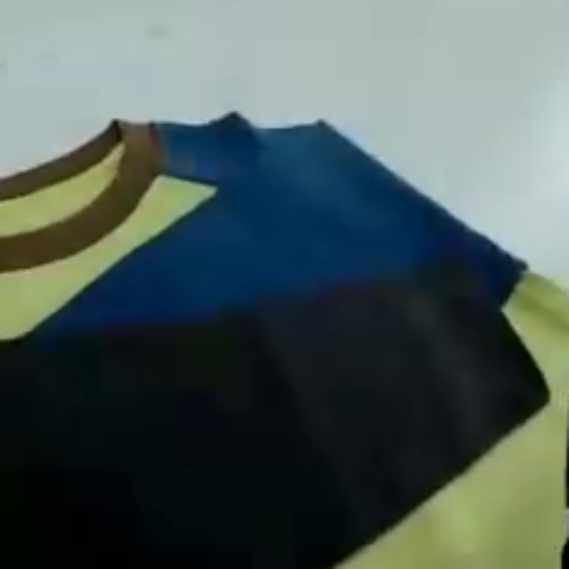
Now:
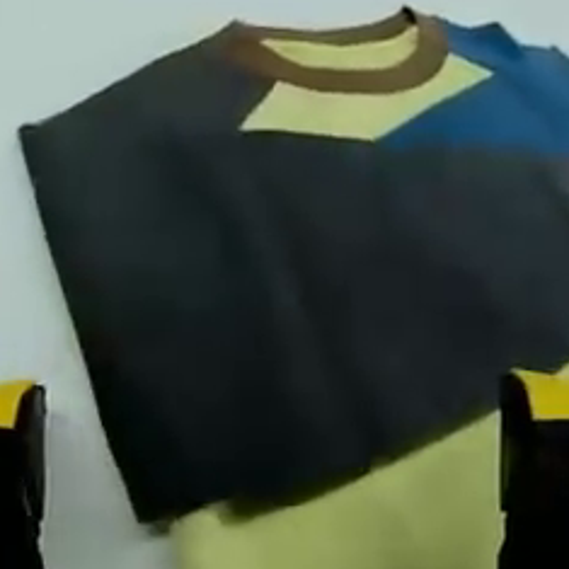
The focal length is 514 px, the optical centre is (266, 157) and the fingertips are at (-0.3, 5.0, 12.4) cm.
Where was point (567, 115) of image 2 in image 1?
[315, 224]
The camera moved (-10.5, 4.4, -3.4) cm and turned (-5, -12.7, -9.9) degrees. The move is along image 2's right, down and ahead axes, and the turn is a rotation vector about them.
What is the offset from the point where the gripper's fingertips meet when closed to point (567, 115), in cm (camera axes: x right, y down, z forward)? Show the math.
In image 1: (315, 224)
Lens distortion: too large to triangulate
Estimated depth: about 26.0 cm
Right of the camera: about 17.4 cm
Down from the camera: about -2.5 cm
Offset = (right, down, depth) - fingertips = (17.4, -2.5, 26.0) - (-0.3, 5.0, 12.4) = (17.7, -7.5, 13.6) cm
Would the fingertips close on that exact spot? no
